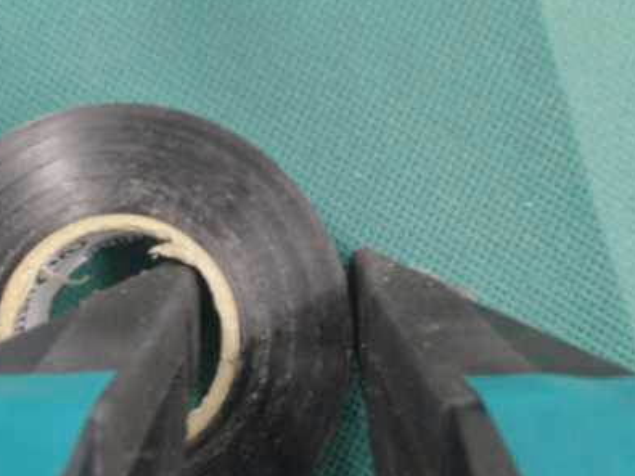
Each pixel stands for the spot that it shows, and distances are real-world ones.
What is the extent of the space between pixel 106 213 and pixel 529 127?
6.6 centimetres

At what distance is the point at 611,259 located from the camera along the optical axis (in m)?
0.16

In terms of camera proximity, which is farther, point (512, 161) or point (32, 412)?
point (512, 161)

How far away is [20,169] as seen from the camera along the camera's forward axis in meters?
0.14

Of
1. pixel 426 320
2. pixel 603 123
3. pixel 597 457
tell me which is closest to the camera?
pixel 597 457

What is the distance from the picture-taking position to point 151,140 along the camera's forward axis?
0.462 feet

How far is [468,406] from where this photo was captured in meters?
0.10

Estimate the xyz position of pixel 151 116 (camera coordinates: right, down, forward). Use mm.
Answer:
(-23, -17, 141)

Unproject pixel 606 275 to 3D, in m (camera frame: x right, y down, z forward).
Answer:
(0.044, 0.006, 0.159)

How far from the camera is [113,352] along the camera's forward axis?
113mm

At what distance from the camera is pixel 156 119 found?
14.1 centimetres

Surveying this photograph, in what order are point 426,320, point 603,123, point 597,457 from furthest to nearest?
1. point 603,123
2. point 426,320
3. point 597,457

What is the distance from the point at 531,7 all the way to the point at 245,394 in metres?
0.07

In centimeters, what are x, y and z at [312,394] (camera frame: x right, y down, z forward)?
(-0.1, 2.1, 14.0)

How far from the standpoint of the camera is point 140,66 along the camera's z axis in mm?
163

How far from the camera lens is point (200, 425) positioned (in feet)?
0.46

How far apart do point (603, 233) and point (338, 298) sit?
0.04 m

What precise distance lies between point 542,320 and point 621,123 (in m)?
0.03

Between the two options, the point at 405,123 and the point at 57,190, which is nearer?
the point at 57,190

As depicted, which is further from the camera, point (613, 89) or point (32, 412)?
point (613, 89)

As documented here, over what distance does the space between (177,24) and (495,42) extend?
50 millimetres

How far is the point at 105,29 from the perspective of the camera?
0.16 metres
